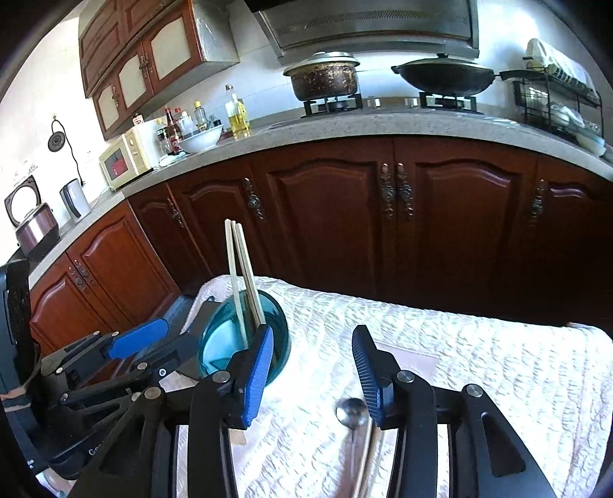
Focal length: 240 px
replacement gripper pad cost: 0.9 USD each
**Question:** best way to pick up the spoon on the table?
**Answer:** Grip it by the handle, gently.

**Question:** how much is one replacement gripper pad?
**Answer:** One replacement gripper pad costs 0.9 USD.

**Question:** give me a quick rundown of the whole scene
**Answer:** It's a kitchen with a curved counter along the back, holding a pot, a wok, bottles and a dish rack. In front is a table with a white quilted cover, where a spoon lies near a container with sticks in it. Black robot arms with blue-tipped grippers reach in from the bottom and left.

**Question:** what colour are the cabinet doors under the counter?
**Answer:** They're a dark reddish brown.

**Question:** Which one's further back, the white cloth near (479,364) or the surface at (315,124)? Answer in JSON.
**Answer:** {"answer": "surface at (315,124)"}

